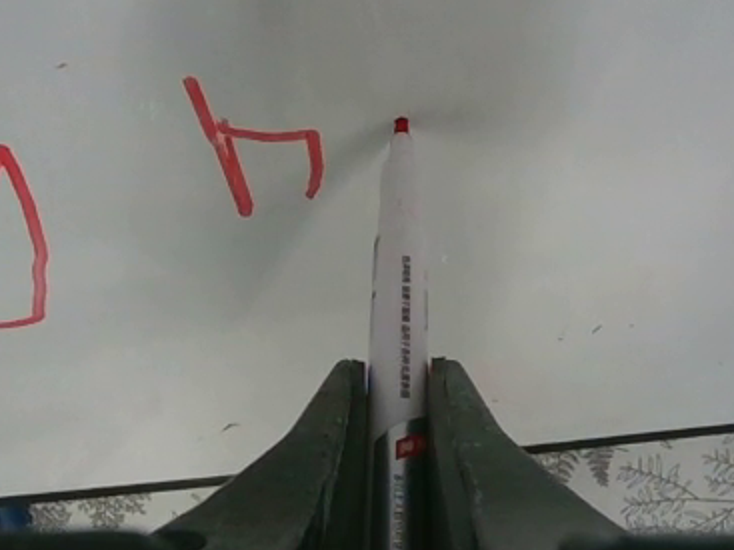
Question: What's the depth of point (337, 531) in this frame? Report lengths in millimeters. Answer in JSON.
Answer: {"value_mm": 81}

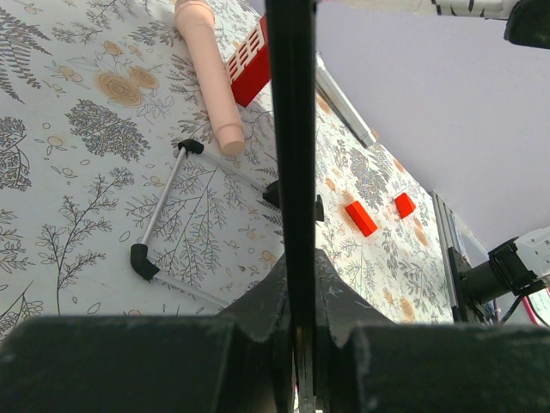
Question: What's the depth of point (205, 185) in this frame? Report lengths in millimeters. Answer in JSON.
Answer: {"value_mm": 347}

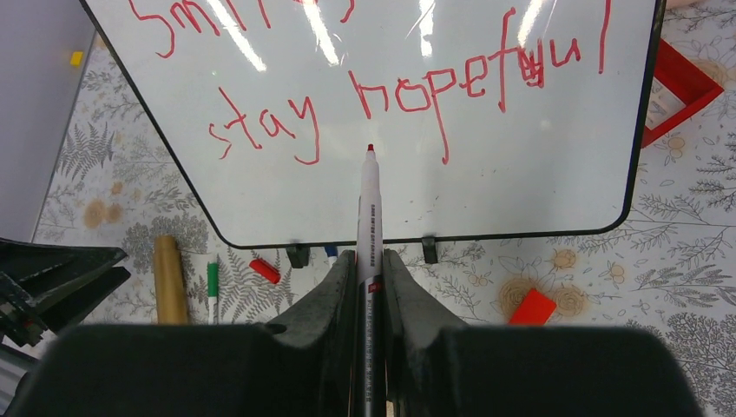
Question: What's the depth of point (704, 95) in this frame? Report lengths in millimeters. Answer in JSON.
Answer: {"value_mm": 315}

